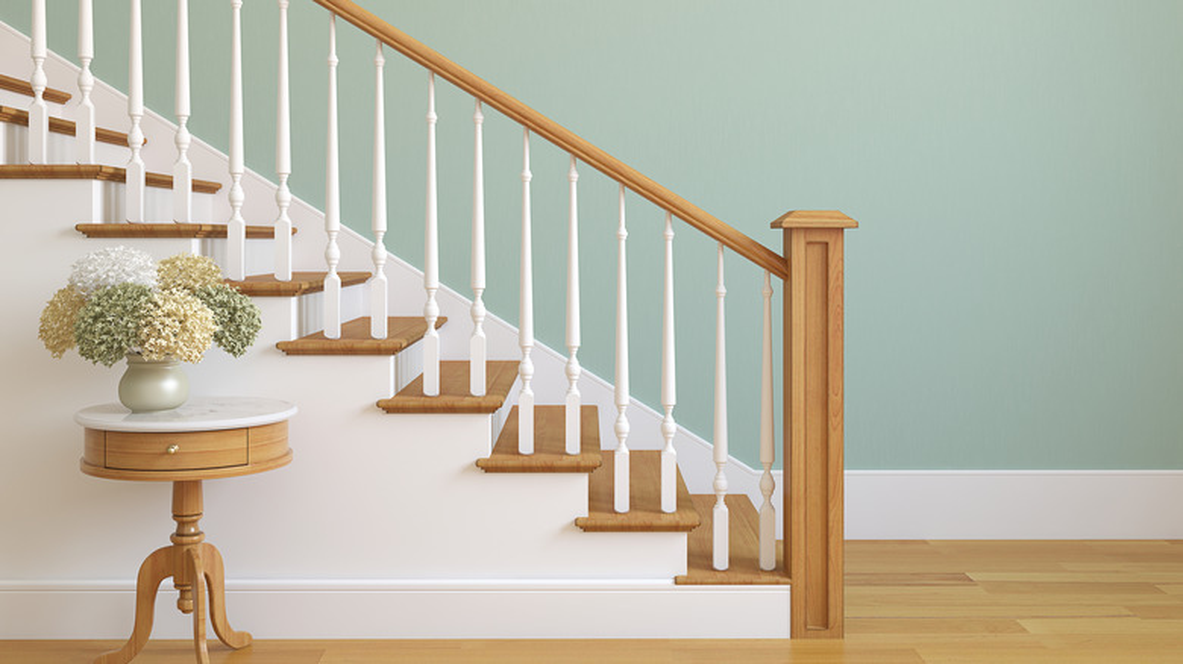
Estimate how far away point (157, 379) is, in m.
2.219
